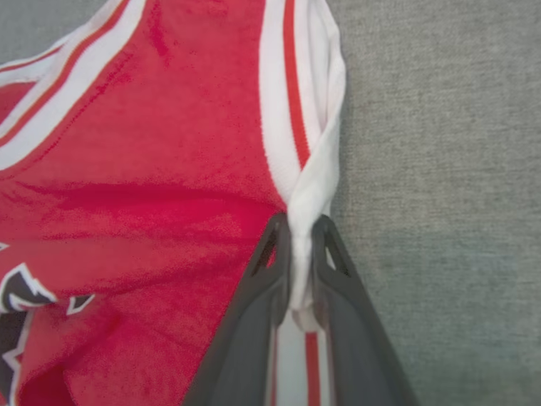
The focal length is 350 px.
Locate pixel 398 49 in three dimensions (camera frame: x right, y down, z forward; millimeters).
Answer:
(44, -52, 115)

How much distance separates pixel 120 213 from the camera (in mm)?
137

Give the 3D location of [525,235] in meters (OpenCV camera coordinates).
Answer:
(0.075, 0.010, 0.098)

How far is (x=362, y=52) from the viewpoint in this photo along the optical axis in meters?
0.120

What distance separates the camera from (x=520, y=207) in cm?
9.9

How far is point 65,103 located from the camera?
0.148 meters

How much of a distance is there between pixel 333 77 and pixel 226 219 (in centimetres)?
5.9

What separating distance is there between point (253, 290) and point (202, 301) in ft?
0.166

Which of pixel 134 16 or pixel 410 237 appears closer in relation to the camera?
pixel 410 237

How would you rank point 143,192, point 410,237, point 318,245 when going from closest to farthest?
point 318,245 → point 410,237 → point 143,192

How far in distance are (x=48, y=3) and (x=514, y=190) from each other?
239 millimetres

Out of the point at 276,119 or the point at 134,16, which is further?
the point at 134,16

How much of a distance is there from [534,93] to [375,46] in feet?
0.170

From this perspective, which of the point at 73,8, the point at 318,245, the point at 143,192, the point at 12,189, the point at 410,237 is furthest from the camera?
the point at 73,8

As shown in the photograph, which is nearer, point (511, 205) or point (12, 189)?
point (511, 205)

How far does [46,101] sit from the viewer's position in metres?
0.152

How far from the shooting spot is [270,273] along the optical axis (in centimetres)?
8.0

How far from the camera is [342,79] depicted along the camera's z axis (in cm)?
10.8

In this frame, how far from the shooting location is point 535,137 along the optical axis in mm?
98

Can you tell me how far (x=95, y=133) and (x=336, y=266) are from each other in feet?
0.364

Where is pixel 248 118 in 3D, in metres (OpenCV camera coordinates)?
(-0.007, -0.028, 0.115)

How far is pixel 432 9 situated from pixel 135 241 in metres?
0.130

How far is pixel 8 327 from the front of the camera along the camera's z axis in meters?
0.137
